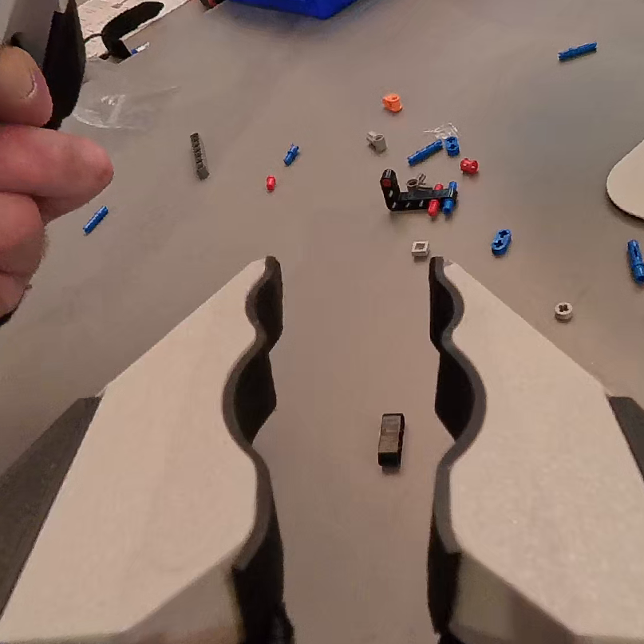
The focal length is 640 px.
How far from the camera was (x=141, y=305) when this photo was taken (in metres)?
0.380

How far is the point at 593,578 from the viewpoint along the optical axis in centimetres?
6.6

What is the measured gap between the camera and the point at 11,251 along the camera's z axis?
22.4 centimetres

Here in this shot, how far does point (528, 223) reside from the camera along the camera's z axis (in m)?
0.324

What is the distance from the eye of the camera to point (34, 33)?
0.222 m

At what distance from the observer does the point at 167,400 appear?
0.305ft

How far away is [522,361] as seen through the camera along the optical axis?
0.324ft

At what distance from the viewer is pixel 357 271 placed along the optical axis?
13.40 inches
